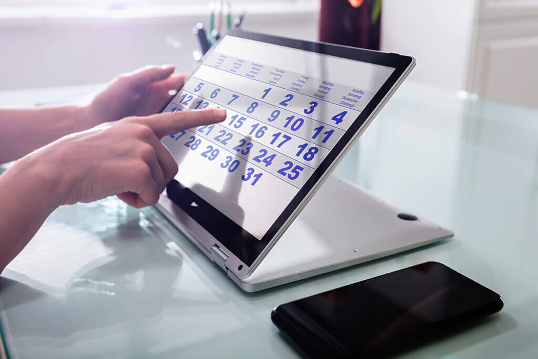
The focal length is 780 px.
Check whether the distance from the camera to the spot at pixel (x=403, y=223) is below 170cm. Yes
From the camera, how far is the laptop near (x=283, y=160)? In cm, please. 67.5cm
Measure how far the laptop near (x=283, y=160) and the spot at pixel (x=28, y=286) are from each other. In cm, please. 23.8cm
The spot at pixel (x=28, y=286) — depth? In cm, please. 64.0cm
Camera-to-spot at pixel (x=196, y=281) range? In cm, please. 64.3cm
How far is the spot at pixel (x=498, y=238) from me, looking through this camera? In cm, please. 70.4cm
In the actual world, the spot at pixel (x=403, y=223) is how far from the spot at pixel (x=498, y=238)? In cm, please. 8.6cm
